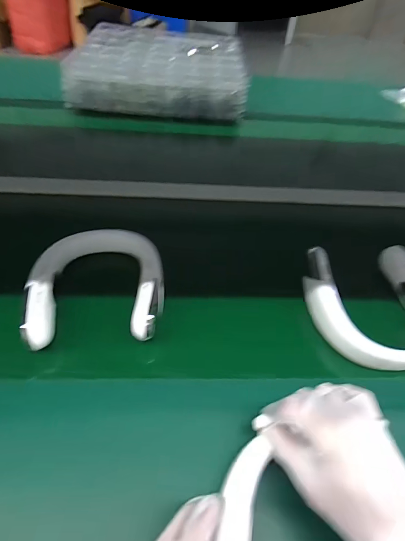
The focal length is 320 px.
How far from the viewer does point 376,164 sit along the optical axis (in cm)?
148.3

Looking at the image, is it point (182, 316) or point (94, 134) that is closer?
point (182, 316)

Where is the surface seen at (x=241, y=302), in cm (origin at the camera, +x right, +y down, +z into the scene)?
(10.3, 8.4, 84.0)

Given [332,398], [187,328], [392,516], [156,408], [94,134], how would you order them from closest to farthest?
[392,516] → [332,398] → [156,408] → [187,328] → [94,134]

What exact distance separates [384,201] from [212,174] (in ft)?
2.906

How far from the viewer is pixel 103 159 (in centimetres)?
111.6

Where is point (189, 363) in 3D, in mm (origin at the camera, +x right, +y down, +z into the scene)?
(-32, 225, 783)

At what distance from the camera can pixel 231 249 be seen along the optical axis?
1.456 meters

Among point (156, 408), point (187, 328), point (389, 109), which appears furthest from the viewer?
point (389, 109)

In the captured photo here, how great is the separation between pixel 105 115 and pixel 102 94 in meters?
0.076

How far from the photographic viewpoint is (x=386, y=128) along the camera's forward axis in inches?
51.33

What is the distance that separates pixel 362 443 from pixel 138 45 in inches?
48.48

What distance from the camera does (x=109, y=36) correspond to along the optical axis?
1.114 m

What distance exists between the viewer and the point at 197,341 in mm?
802

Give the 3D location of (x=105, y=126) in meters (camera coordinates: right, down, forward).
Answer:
(-0.310, -0.463, 1.032)

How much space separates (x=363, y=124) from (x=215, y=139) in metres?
0.679

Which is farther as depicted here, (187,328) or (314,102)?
(314,102)

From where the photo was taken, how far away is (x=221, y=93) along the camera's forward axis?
0.926m

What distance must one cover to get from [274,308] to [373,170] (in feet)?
3.534

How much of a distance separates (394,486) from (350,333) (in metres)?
0.208

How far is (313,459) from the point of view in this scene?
0.270 meters

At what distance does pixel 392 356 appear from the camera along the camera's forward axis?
42.2 cm

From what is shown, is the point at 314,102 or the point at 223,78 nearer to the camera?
the point at 223,78
